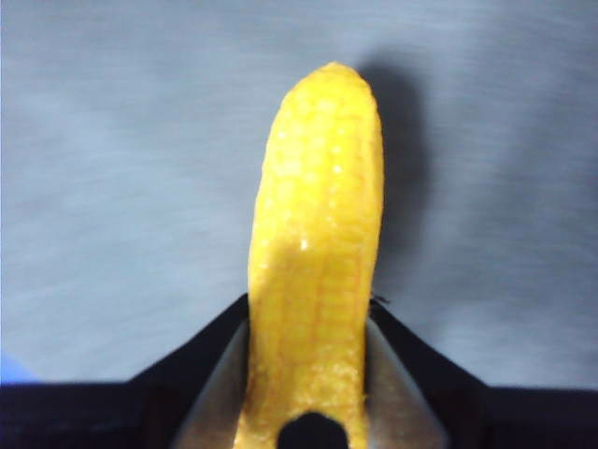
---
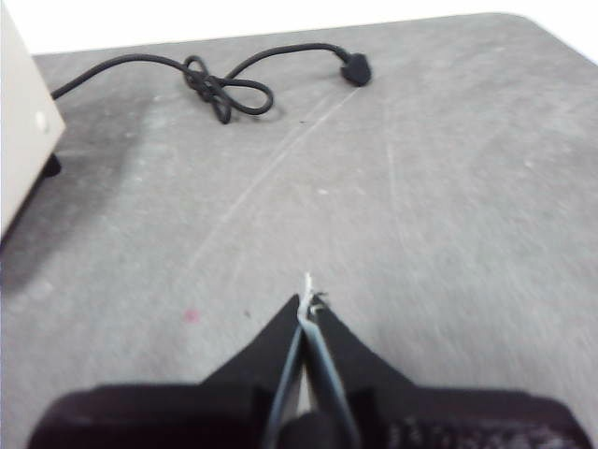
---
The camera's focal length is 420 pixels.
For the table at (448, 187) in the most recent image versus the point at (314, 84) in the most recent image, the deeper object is the point at (314, 84) in the most recent image.
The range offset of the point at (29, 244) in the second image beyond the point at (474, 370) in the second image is 9.4 centimetres.
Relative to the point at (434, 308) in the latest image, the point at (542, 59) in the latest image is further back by 26.3 centimetres.
